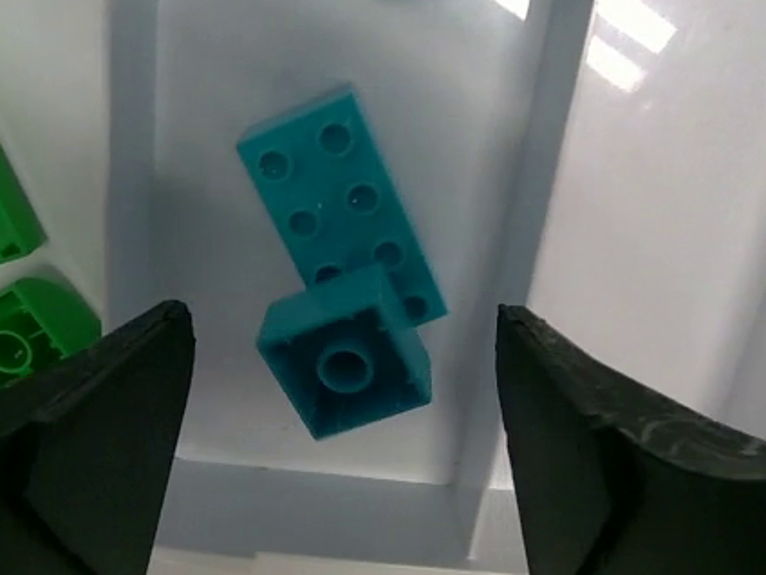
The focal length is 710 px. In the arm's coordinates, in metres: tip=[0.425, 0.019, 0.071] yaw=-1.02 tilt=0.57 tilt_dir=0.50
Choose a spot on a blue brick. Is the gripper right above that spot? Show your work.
Blue brick: pixel (338, 342)
Going straight down, the gripper lands at: (342, 285)
Gap right in the image ≈ -0.001 m
Gap up in the image ≈ -0.011 m
Image right, in the arm's axes = (cos(yaw), sin(yaw)) = (cos(-1.02), sin(-1.02)) = (0.523, -0.852)
Image up, in the arm's axes = (-sin(yaw), cos(yaw)) = (0.852, 0.523)
Move = gap right · image right + gap up · image up = -0.001 · (0.523, -0.852) + (-0.011) · (0.852, 0.523) = (-0.010, -0.005) m
Goal = tip + move = (0.425, 0.019) + (-0.010, -0.005) = (0.415, 0.014) m
Distance to move = √((-0.010)² + (-0.005)²) = 0.011 m
Lined up (within 0.02 m)? 0.011 < 0.02, so yes
